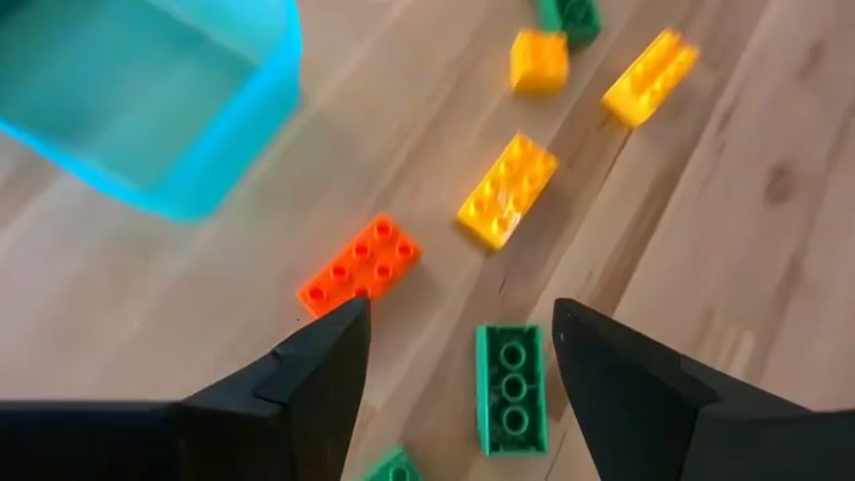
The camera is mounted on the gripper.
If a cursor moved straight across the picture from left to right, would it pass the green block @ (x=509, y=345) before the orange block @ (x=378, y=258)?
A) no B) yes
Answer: A
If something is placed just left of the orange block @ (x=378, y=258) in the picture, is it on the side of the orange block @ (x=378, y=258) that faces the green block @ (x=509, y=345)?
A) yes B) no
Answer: B
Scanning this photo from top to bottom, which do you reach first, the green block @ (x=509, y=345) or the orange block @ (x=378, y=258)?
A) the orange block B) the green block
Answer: A
